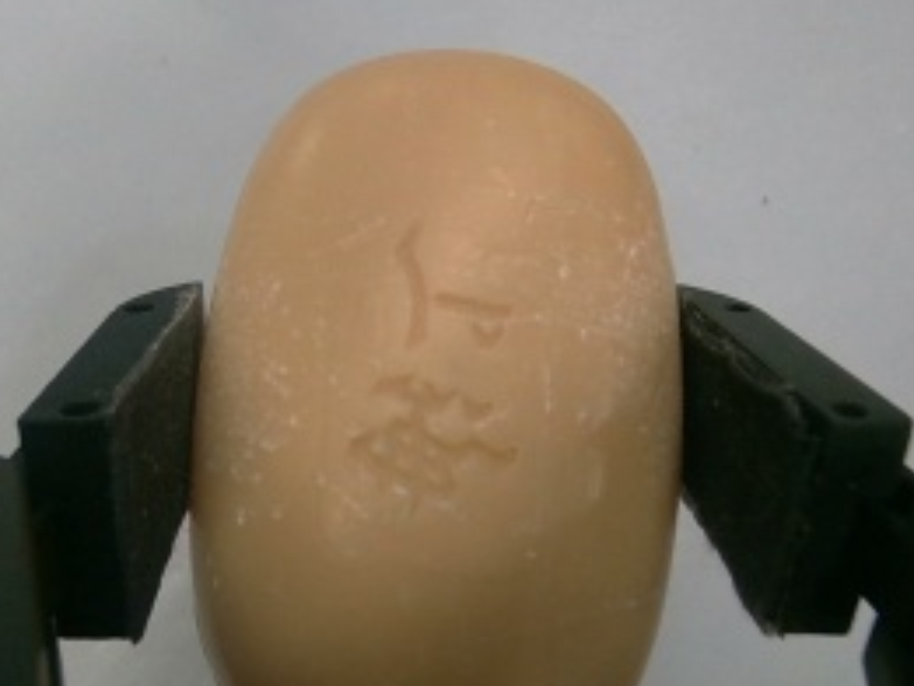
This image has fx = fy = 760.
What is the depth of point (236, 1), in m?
0.187
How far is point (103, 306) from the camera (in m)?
0.168
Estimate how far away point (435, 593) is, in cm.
7.3
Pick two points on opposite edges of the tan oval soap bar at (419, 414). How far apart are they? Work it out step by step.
Physical size ≈ 5.4 cm
Edges: (201, 414), (677, 414)
Apparent size = 677 − 201 = 476 px
